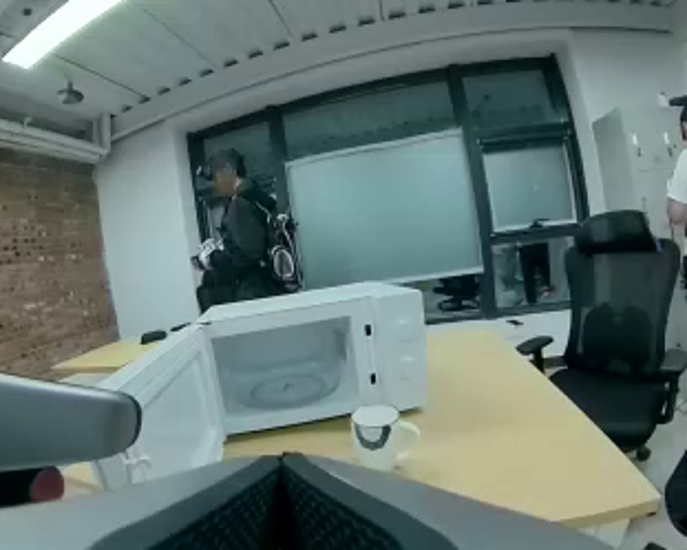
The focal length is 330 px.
### Tell me by how much the surface at [518, 93] is farther from the camera than the cup seen at [374, 434].
2.18 m

### How far would I have to move to get from the cup seen at [374, 434] to the surface at [263, 414] in a straight line?
0.27 m

### Determine the distance from the surface at [416, 204] to the surface at [149, 140].
2.71 m

### Seen from the camera, which is farther off, the surface at [290, 358] or the surface at [416, 204]?
the surface at [416, 204]

### please estimate depth for the surface at [193, 210]
3.17 m

### Farther one, the surface at [263, 414] or the surface at [149, 140]?
the surface at [149, 140]

### From the camera's point of view, is the surface at [403, 78] more than 5 m away?
no

### how far is the surface at [518, 93] from the surface at [193, 210] in real life
3.22 m

